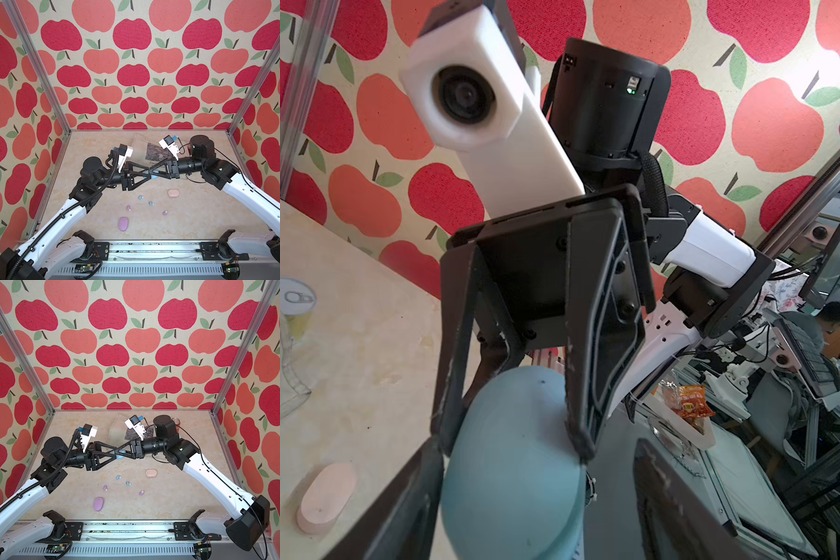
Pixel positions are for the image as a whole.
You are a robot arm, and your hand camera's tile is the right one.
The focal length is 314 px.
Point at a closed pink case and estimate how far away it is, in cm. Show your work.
Pixel: (327, 497)
Edges: (307, 487), (344, 507)
Apparent span = sqrt((344 - 307)^2 + (507 - 487)^2) = 42 px
Actual span: about 4.2 cm
Distance = focal length * actual span / apparent span = 314 * 4.2 / 42 = 31.4 cm
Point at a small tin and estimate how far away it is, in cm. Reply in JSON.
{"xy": [288, 302], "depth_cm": 43.4}
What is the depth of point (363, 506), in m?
0.360
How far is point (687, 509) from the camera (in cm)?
6.7
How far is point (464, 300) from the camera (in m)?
0.124
